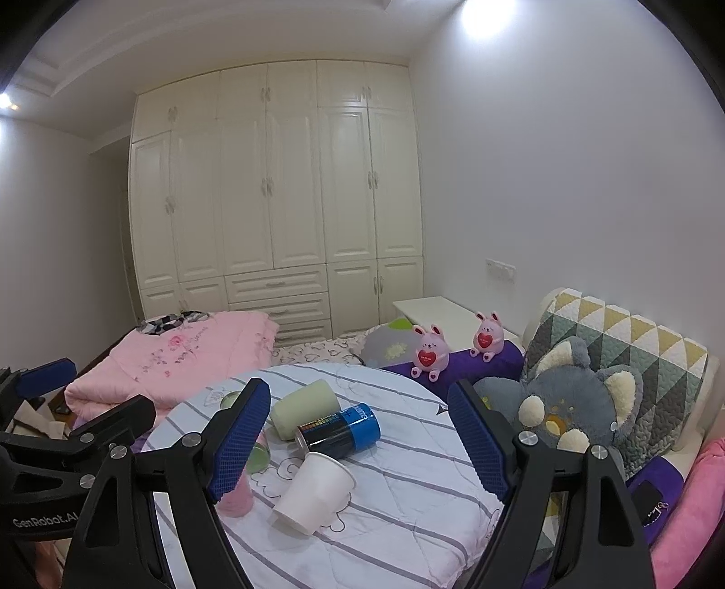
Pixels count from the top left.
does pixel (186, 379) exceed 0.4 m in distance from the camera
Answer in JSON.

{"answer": true}

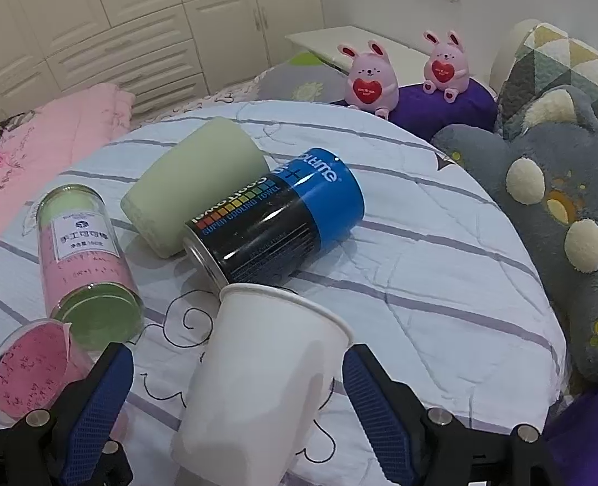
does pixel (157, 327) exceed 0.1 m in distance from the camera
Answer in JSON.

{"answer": true}

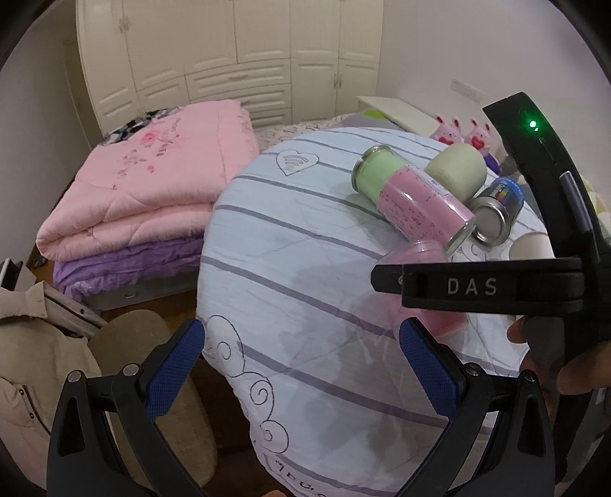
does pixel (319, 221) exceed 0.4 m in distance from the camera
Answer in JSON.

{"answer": false}

